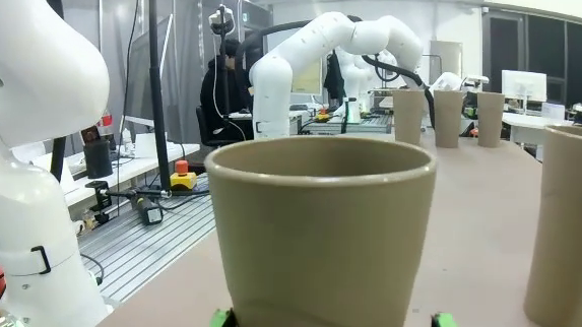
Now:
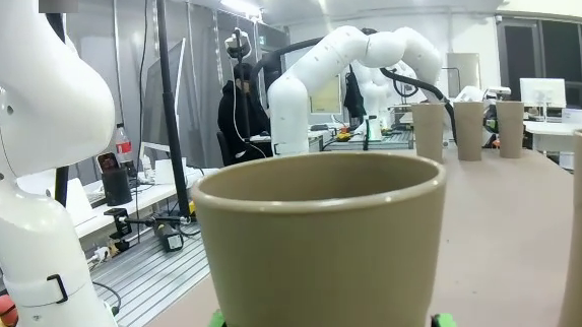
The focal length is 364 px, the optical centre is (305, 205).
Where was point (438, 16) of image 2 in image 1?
[424, 4]
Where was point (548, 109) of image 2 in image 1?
[529, 102]
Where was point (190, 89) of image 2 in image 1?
[171, 64]
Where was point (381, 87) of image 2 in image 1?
[362, 70]
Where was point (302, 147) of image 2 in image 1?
[284, 126]
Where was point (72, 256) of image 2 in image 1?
[61, 226]
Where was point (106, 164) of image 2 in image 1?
[88, 136]
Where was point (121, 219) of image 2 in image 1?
[102, 192]
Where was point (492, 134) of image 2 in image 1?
[470, 123]
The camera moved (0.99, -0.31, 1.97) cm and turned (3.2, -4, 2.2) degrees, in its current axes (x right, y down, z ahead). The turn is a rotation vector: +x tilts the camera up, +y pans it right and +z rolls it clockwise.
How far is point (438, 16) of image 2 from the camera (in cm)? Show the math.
Match in image 1: (424, 4)
Lens distortion: too large to triangulate
Depth ~ 511.9 cm
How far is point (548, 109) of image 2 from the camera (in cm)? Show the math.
Match in image 1: (529, 102)
Lens distortion: too large to triangulate
Depth ~ 413.5 cm
